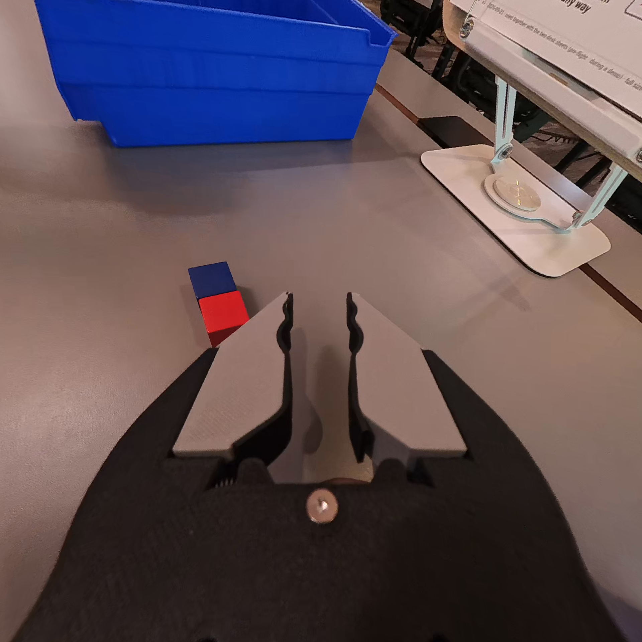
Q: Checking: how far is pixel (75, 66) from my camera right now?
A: ~19.5 cm
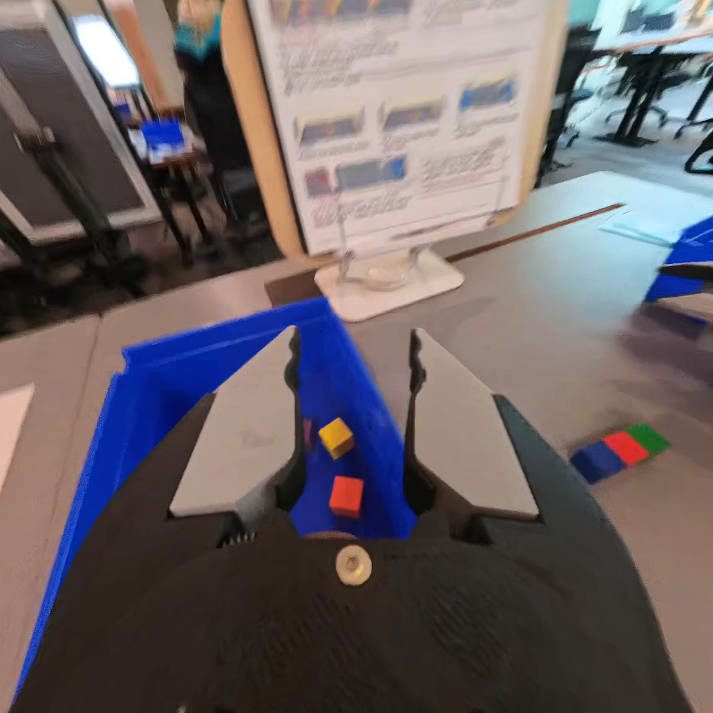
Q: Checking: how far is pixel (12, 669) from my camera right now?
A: ~21.6 cm
